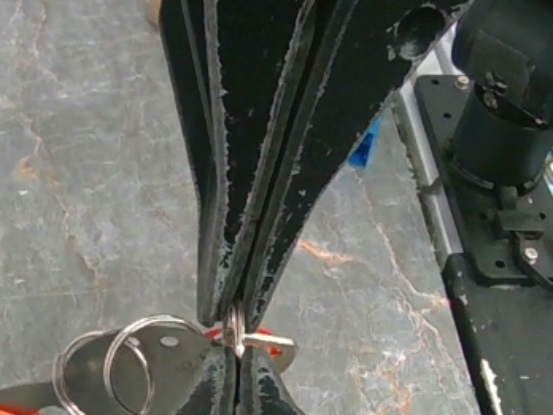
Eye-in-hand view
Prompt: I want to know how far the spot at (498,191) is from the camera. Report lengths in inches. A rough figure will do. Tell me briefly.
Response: The spot at (498,191) is at a depth of 18 in.

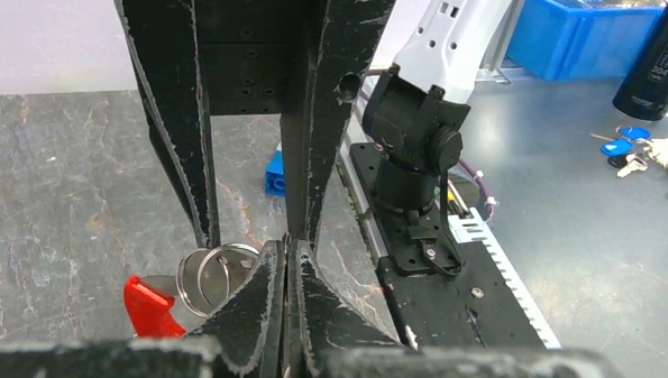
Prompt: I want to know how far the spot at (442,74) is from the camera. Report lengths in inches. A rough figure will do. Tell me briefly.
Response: The spot at (442,74) is at a depth of 16 in.

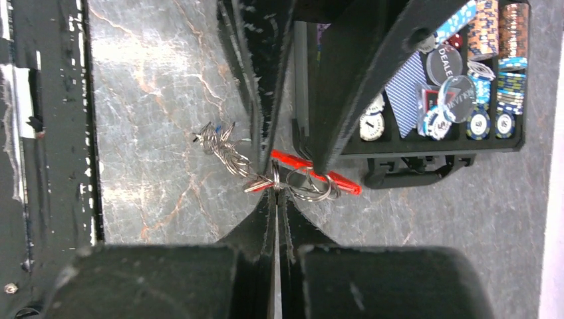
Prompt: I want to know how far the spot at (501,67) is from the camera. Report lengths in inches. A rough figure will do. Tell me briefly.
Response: The spot at (501,67) is at a depth of 15 in.

